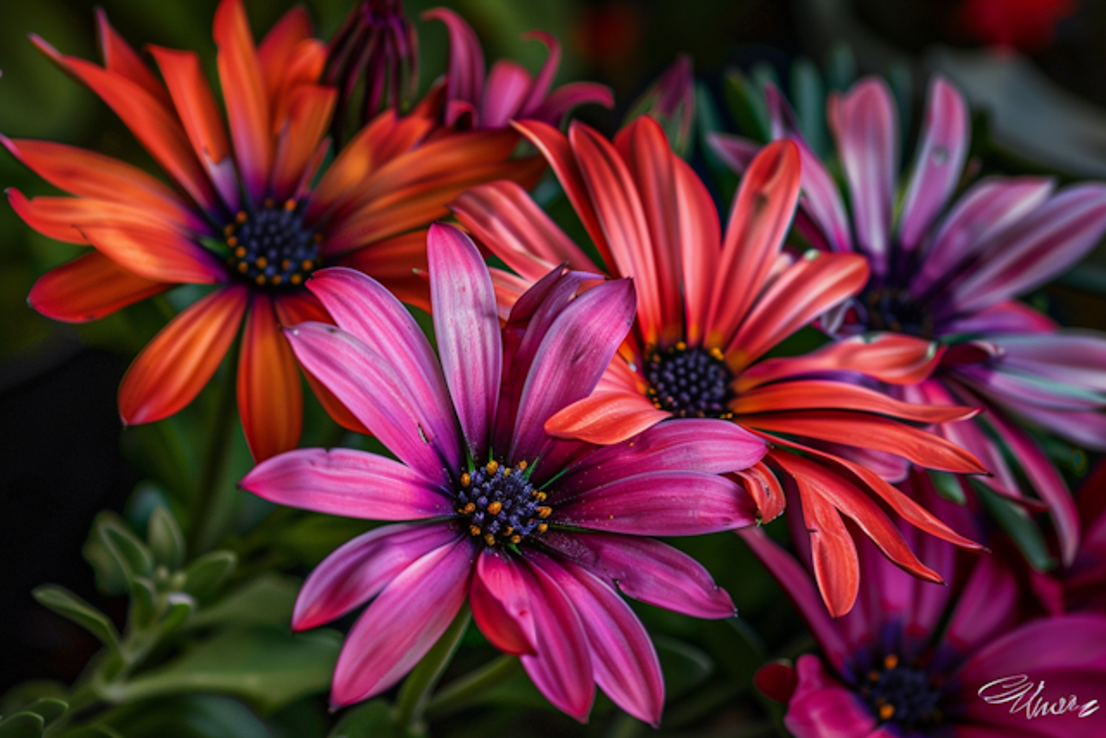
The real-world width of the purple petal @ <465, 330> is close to 0.7 cm.
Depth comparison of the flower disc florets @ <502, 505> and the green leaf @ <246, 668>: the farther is the green leaf.
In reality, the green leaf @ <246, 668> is 1.1 cm wide.
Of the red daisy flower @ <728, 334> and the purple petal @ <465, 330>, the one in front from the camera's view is the purple petal.
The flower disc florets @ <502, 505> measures 1.2 cm across.
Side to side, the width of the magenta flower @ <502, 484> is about 6.2 cm.
